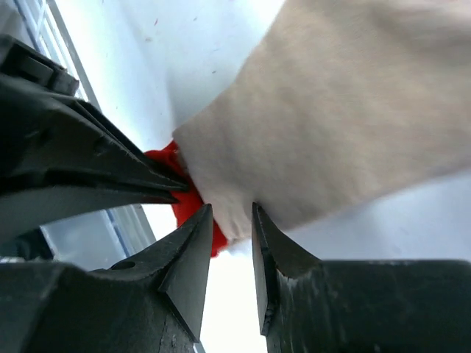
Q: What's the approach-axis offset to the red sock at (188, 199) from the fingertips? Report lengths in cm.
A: 2.5 cm
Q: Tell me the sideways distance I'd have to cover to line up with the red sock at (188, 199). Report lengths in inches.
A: 1.1 in to the left
